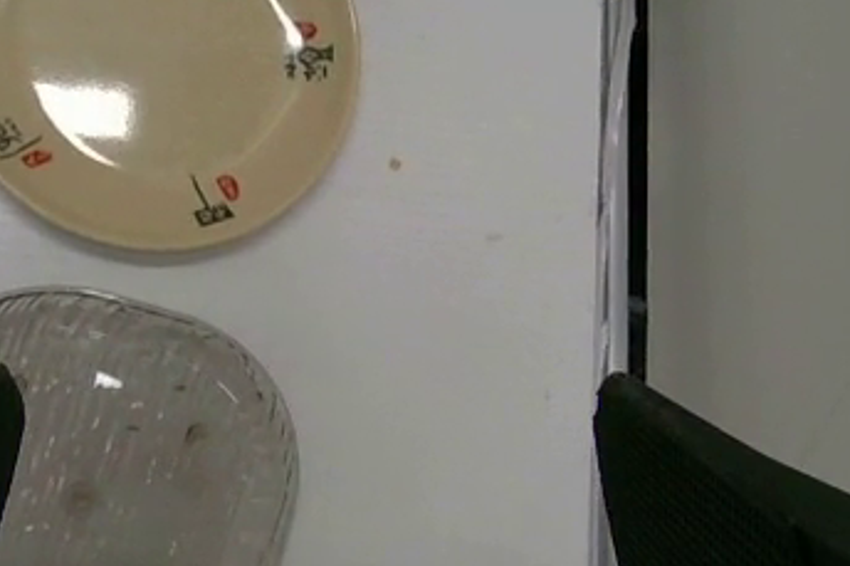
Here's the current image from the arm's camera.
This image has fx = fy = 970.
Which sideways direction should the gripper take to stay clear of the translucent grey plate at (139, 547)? right
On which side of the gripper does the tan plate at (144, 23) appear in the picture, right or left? left
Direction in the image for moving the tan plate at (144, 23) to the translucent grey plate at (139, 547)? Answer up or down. down
